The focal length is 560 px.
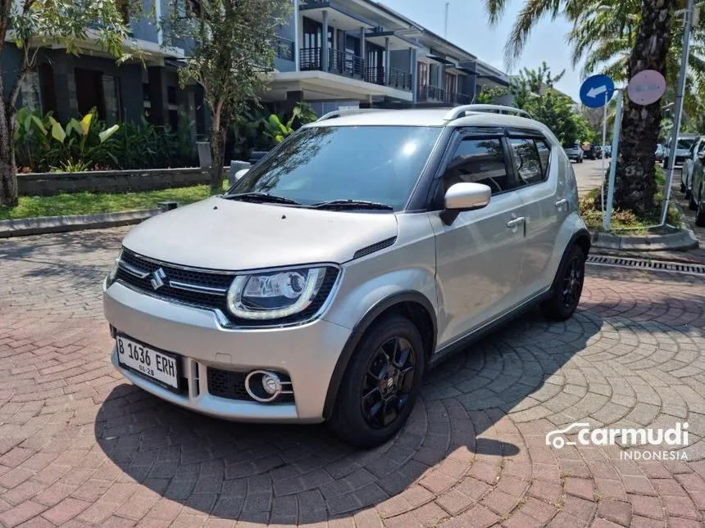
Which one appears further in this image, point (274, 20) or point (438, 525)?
point (274, 20)

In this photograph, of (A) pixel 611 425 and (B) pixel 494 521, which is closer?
(B) pixel 494 521

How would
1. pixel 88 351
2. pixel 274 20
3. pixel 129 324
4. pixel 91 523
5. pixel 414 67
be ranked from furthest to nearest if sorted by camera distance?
pixel 414 67
pixel 274 20
pixel 88 351
pixel 129 324
pixel 91 523

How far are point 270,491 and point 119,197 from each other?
11.2m

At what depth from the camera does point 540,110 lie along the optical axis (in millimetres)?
41219

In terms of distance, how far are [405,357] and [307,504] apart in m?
0.96

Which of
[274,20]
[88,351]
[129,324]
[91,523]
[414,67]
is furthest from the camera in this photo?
[414,67]

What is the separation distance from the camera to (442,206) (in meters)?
3.39

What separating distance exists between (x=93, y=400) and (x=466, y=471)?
2.37m

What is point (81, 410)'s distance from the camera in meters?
3.44

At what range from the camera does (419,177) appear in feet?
11.1

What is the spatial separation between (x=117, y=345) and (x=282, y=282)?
123 cm

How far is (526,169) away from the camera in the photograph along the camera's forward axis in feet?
14.8

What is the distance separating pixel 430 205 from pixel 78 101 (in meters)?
17.1

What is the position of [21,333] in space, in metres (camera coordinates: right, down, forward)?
(-2.80, 0.59, 4.70)

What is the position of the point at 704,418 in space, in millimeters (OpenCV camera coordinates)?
(2197, 967, 3469)

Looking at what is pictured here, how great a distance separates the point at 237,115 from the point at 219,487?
1366 cm

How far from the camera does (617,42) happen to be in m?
24.2

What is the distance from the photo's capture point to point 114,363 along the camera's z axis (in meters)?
3.30

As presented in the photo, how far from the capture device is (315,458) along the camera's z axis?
296 centimetres

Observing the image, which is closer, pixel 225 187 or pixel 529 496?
pixel 529 496

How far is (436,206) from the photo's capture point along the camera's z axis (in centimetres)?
336

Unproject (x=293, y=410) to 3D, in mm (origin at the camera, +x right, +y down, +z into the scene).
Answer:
(-286, 706, 2674)
